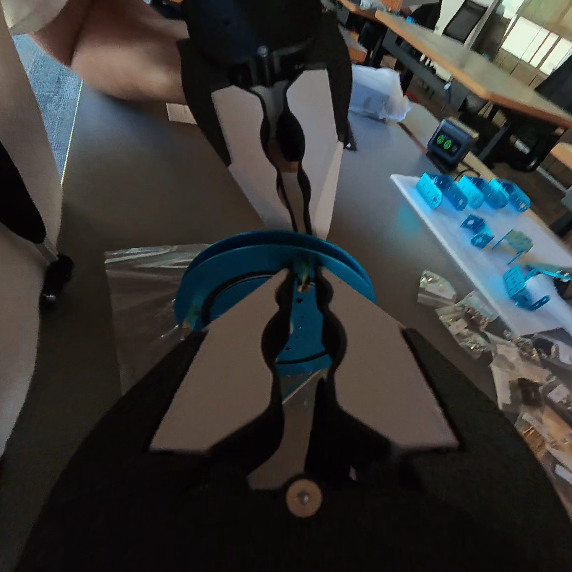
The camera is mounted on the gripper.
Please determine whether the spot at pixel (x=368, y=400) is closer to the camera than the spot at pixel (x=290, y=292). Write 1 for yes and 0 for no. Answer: 1
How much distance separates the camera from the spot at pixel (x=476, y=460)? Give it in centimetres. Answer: roughly 5.6 centimeters
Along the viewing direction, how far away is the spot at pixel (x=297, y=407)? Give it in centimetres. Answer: roughly 21.9 centimeters
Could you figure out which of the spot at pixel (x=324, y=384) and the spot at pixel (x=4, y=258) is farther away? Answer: the spot at pixel (x=324, y=384)
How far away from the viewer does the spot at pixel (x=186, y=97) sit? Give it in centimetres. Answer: roughly 17.4 centimeters
